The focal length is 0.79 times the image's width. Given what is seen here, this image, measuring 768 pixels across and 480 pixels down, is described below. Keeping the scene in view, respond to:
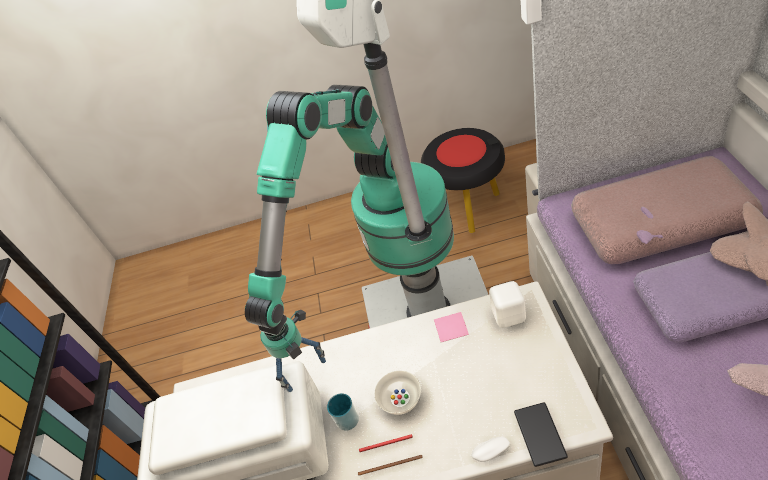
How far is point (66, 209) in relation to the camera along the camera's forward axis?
11.284 ft

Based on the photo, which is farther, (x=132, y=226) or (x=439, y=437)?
(x=132, y=226)

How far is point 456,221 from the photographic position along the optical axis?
3.45 m

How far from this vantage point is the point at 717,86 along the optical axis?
2.40 metres

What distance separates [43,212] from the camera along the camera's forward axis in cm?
320.3

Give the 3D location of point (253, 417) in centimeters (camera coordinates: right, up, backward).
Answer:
(-36.9, -50.2, -172.1)

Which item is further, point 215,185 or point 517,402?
point 215,185

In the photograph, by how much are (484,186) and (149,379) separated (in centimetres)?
213.1

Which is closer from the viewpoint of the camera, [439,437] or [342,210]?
[439,437]

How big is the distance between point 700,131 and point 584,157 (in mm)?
505

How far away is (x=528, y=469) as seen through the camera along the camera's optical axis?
1.81 m

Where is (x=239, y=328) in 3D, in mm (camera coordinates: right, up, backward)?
(-772, -473, -3249)

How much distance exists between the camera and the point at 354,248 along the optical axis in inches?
136.71

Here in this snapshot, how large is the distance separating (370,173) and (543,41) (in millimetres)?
772

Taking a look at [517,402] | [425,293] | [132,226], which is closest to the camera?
[517,402]

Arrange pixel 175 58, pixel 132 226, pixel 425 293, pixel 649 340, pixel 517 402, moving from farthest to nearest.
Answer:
pixel 132 226, pixel 175 58, pixel 425 293, pixel 649 340, pixel 517 402

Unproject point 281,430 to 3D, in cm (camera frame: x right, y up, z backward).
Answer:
(-28.4, -52.7, -168.2)

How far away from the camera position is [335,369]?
208.3cm

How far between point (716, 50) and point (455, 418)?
167.6 cm

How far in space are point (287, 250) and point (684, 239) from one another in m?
2.14

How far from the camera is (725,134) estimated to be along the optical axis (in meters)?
2.59

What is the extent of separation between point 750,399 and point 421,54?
7.292 feet

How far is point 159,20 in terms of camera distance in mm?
2877
